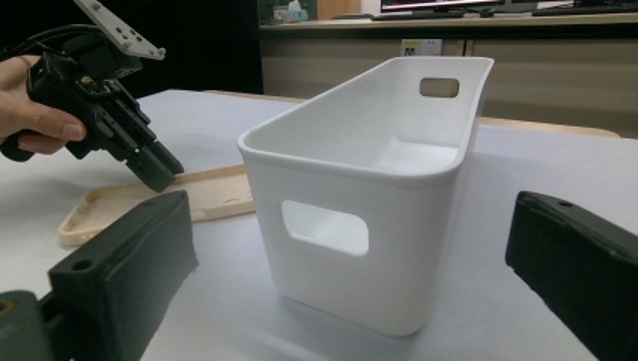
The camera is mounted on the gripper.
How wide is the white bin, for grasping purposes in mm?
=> 89 mm.
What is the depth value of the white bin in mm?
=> 125 mm.
